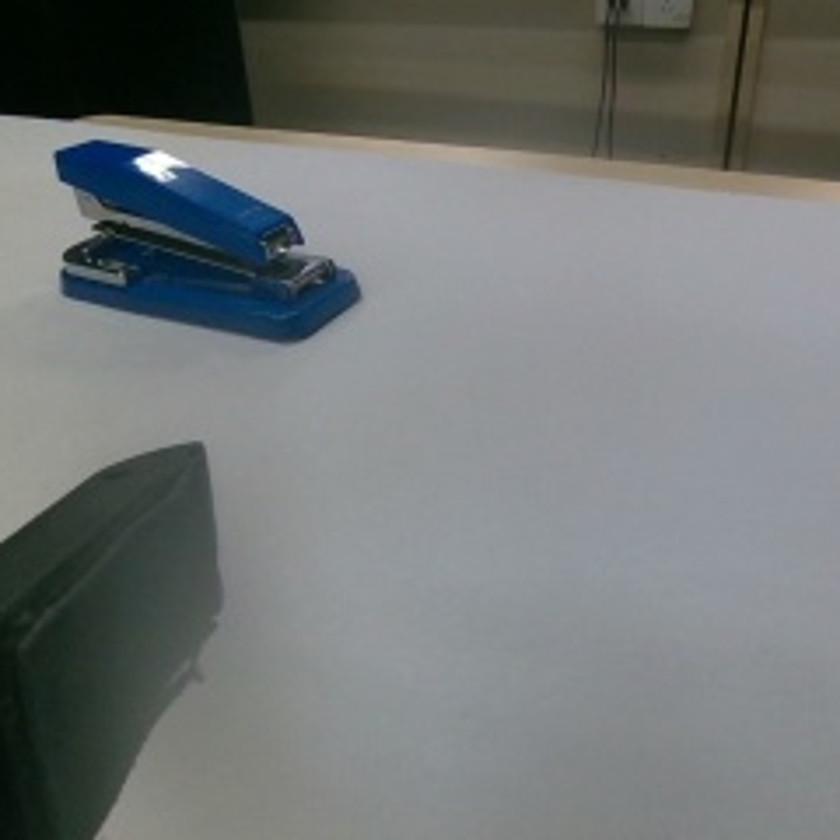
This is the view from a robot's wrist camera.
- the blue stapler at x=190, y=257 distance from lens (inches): 12.1
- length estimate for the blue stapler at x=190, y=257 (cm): 11.9
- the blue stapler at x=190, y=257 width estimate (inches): 2.3
